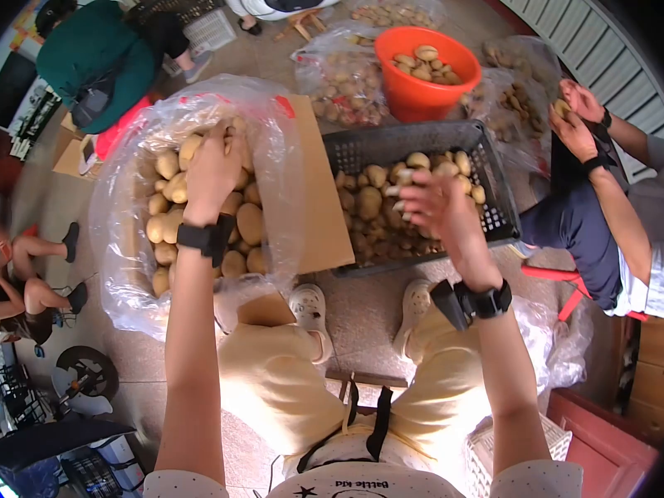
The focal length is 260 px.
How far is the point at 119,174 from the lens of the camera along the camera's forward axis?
0.43 meters

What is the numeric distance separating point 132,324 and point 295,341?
1.060ft

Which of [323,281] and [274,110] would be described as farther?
[323,281]

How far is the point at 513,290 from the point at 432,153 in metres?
0.56

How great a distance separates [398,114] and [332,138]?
0.44 metres

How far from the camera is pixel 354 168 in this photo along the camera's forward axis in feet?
2.43

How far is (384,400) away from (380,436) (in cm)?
11.9

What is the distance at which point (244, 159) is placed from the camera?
0.42 meters

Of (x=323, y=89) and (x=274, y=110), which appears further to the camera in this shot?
(x=323, y=89)

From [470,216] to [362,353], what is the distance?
2.095 ft

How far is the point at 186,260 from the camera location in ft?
0.79

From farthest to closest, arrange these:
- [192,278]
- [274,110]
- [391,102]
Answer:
[391,102]
[274,110]
[192,278]

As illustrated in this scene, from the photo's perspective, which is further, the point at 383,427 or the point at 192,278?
the point at 383,427

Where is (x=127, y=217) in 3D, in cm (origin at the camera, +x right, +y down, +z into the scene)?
(-41.6, -7.3, 39.8)

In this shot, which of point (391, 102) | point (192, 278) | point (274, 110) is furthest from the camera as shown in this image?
point (391, 102)

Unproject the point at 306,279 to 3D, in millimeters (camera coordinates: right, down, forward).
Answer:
(-83, 99, 817)

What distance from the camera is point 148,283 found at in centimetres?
40.6

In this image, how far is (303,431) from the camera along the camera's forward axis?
1.206 feet

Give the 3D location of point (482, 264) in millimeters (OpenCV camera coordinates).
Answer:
(162, 15, 241)

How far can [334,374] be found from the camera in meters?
0.76

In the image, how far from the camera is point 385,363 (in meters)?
0.76

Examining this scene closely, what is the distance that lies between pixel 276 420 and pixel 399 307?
0.56 metres

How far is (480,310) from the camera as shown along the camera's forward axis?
9.82 inches
